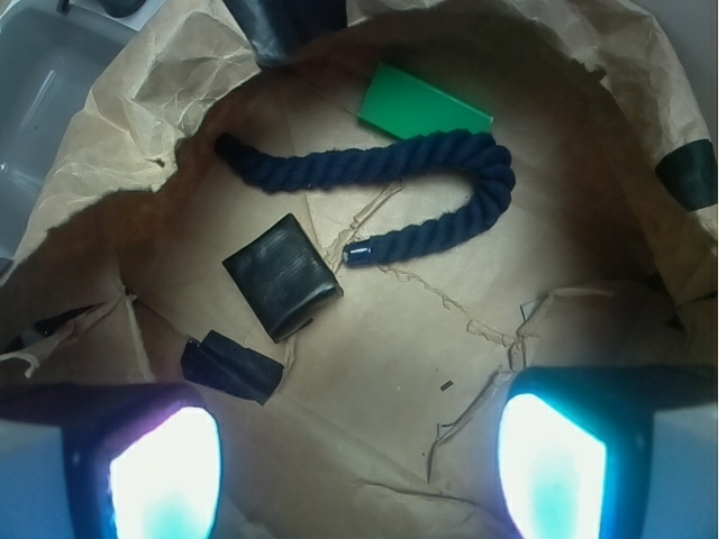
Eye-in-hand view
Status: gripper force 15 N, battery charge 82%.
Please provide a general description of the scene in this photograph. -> The photograph looks down at a surface lined with crumpled brown paper, on which lie a bent dark blue rope, a green rectangular object and a black square object. Pieces of black material are also visible on the paper. Two brightly glowing gripper fingers appear at the lower left and lower right.
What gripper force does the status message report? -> 15 N.
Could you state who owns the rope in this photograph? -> The owner of the rope cannot be determined from the photograph.
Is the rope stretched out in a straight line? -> No, the rope is not straight; it is bent back on itself in a curve.
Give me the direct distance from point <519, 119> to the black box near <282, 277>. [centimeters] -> 13.7
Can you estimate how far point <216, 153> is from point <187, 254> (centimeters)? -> 5.7
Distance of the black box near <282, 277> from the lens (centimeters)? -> 17.3
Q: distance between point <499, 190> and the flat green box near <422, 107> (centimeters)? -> 5.3
